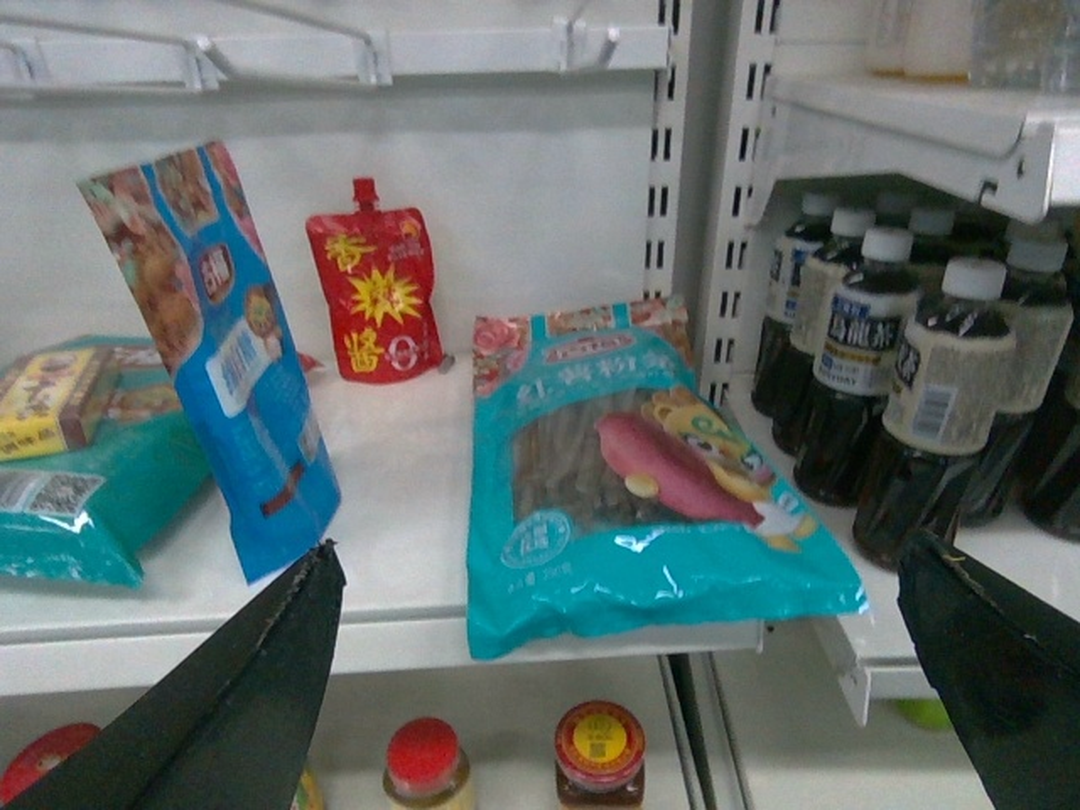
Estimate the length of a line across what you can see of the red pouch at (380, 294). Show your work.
True span ≈ 17.5 cm
Edges: (354, 179), (401, 380)
Apparent span = sqrt((401 - 354)^2 + (380 - 179)^2) = 206 px
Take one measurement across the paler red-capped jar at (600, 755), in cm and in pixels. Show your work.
True span ≈ 6.7 cm
Edges: (556, 755), (643, 755)
Apparent span = 643 - 556 = 87 px
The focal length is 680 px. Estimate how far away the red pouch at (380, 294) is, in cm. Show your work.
Depth = focal length * true span / apparent span = 680 * 17.5 / 206 = 57.8 cm
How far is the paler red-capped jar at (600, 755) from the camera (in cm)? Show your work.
Depth = focal length * true span / apparent span = 680 * 6.7 / 87 = 52.4 cm
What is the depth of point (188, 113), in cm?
54.7
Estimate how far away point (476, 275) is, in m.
0.634
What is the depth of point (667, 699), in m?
0.686
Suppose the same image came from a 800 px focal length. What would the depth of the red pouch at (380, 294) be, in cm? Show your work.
Depth = focal length * true span / apparent span = 800 * 17.5 / 206 = 68.0 cm
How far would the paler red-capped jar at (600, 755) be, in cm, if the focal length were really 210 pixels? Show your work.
Depth = focal length * true span / apparent span = 210 * 6.7 / 87 = 16.2 cm
